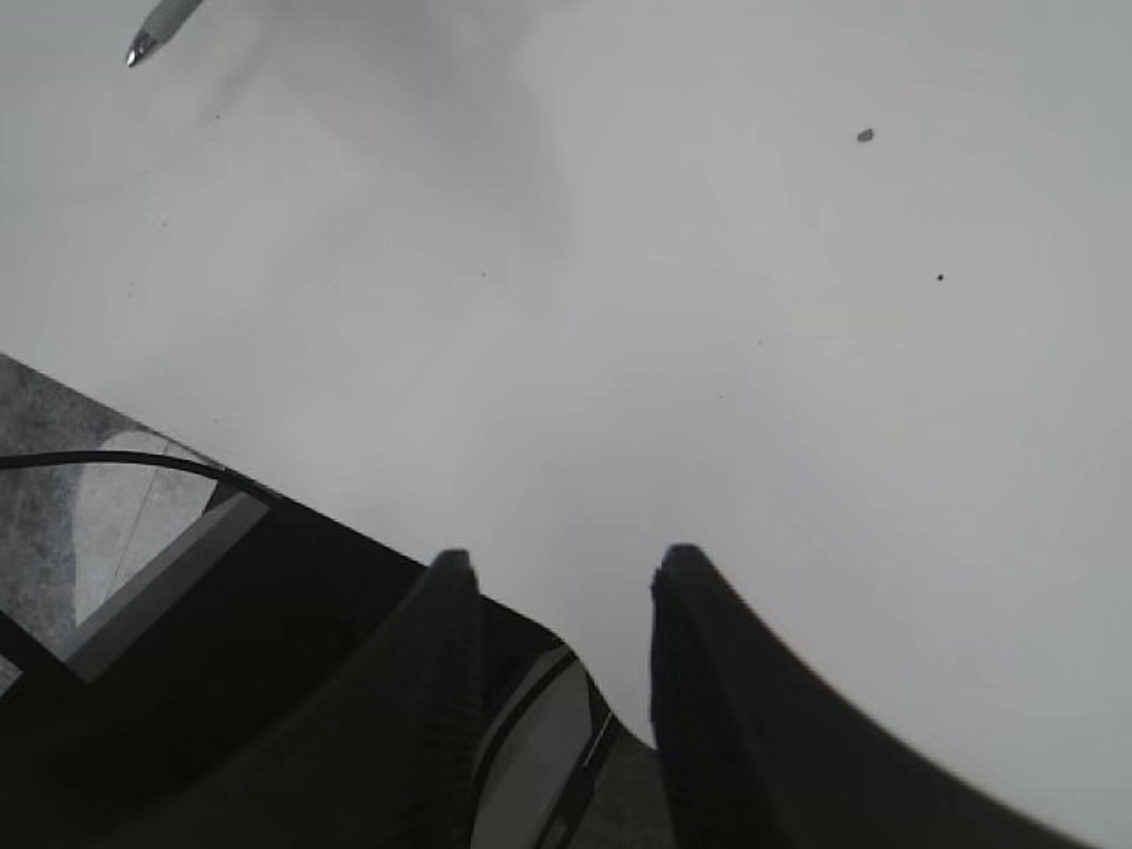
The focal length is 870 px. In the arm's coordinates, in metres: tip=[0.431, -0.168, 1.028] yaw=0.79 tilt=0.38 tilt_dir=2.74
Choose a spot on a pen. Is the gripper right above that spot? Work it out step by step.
Pen: at (147, 43)
Going straight down, the gripper lands at: (633, 408)
Error right in the picture ≈ -0.218 m
Error up in the picture ≈ 0.159 m
Picture right, in the arm's axes = (cos(yaw), sin(yaw)) = (cos(0.79), sin(0.79)) = (0.704, 0.710)
Picture up, in the arm's axes = (-sin(yaw), cos(yaw)) = (-0.710, 0.704)
Move = error right * picture right + error up * picture up = -0.218 * (0.704, 0.710) + 0.159 * (-0.710, 0.704) = (-0.266, -0.043) m
Target = tip + move = (0.431, -0.168) + (-0.266, -0.043) = (0.165, -0.211) m
Length of the move = sqrt((-0.266)^2 + (-0.043)^2) = 0.269 m
Lined up (within 0.02 m)? 0.269 >= 0.02, so no
